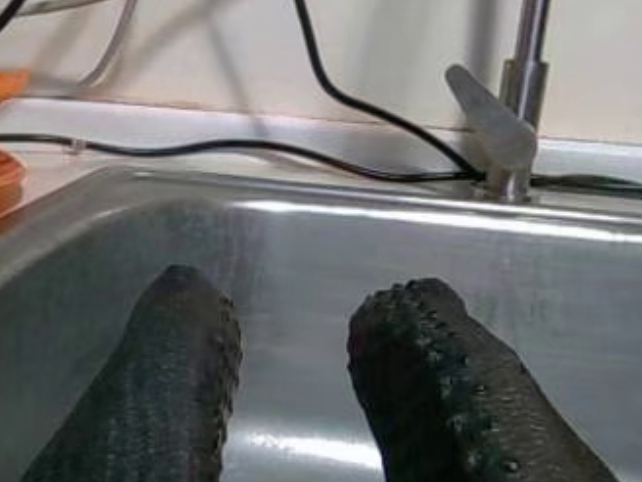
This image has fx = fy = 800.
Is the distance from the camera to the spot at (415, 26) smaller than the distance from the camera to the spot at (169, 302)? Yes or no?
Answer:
no
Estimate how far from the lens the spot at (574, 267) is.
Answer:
about 19.2 inches
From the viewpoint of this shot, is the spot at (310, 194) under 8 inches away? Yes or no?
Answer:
no
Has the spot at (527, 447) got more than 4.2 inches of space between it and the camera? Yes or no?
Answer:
no
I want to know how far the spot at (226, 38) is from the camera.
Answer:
about 22.6 inches
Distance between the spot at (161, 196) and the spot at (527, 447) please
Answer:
about 16.3 inches
